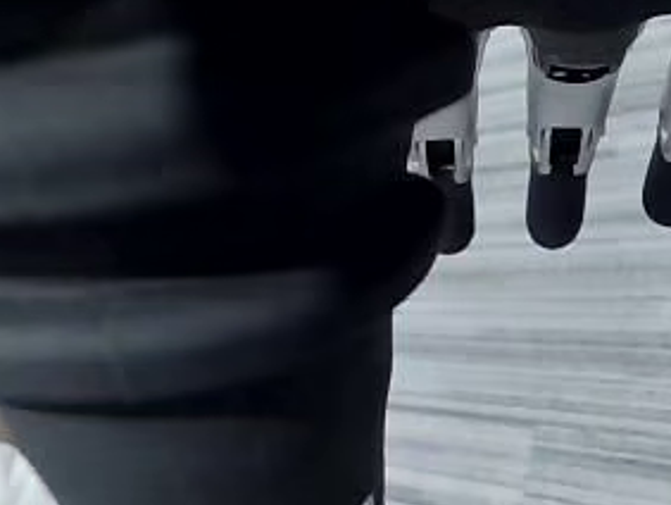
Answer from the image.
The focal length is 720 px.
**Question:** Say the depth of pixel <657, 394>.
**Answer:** 60.6 cm

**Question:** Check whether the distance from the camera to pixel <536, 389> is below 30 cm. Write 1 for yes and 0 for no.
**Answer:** 0

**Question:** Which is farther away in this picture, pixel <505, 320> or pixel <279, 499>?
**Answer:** pixel <505, 320>

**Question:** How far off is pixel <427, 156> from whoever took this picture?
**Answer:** 14.8 cm

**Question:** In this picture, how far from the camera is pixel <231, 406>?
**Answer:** 5.9 cm

